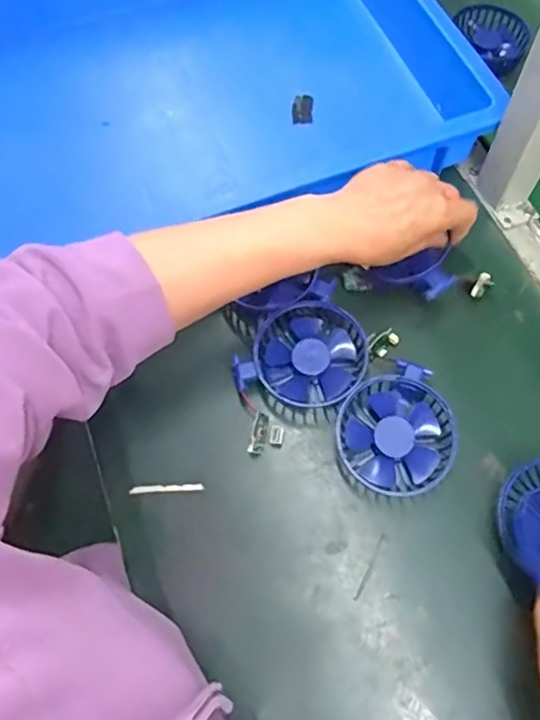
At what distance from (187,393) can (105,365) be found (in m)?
0.123

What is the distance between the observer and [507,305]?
48.3cm

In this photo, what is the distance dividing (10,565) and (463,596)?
0.301 metres

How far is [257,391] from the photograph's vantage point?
1.540 ft

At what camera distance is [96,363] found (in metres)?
0.359

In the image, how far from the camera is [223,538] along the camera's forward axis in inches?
17.19

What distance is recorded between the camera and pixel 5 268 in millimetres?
333

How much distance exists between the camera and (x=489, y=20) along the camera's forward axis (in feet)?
1.914

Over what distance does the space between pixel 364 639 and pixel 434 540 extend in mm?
83

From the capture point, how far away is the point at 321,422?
469 millimetres

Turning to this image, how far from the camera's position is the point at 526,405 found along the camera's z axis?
450 millimetres

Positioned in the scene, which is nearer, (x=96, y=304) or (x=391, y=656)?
(x=96, y=304)

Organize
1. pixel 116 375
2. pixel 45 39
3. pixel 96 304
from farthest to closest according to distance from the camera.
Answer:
pixel 45 39 → pixel 116 375 → pixel 96 304

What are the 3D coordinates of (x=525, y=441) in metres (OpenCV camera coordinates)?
(0.200, 0.064, 0.439)

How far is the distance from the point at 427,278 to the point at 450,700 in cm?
30.1

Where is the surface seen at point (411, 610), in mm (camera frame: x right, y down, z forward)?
(101, 176, 414)

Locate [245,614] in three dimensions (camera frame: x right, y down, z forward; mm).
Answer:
(-15, 175, 418)

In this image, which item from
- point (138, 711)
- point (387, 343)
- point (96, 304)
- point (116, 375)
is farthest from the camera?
point (387, 343)

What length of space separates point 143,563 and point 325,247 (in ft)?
0.846

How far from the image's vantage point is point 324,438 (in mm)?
458

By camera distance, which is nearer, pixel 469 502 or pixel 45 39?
pixel 469 502

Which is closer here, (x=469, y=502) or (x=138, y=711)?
(x=138, y=711)

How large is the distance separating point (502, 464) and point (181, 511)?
0.245 metres
